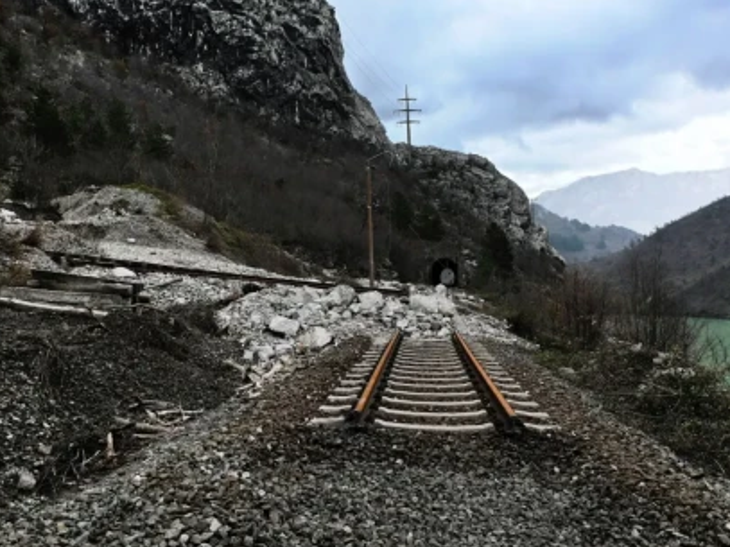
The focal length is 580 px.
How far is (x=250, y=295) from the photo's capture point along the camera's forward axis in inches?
562

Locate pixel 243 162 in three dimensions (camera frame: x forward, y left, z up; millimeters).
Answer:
(51375, 10603, 9675)

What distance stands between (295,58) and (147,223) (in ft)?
185

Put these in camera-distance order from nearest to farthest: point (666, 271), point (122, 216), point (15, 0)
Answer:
point (666, 271), point (122, 216), point (15, 0)

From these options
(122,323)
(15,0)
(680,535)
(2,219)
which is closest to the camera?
(680,535)

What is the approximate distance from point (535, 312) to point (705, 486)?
45.1 feet

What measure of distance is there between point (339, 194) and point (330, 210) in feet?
22.6

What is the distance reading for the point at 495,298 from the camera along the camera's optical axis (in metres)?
32.5

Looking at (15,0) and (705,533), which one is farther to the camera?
(15,0)

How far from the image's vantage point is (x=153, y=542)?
10.6ft

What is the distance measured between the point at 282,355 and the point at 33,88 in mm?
41100

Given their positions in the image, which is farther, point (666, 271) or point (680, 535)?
point (666, 271)

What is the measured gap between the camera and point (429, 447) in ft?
16.4

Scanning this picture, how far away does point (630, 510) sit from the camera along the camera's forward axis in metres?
3.82

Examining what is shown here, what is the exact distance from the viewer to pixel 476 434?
5.38 metres

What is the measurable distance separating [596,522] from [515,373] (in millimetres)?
5203

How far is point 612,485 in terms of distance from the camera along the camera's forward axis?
13.8ft

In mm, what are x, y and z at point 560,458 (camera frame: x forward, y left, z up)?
(4802, -1679, -1586)

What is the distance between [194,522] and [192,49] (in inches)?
2900

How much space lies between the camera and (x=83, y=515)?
12.0ft

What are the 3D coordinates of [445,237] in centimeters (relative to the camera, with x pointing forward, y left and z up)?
(6285, -892, 386)

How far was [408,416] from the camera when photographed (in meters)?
5.96

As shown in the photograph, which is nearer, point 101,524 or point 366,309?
point 101,524
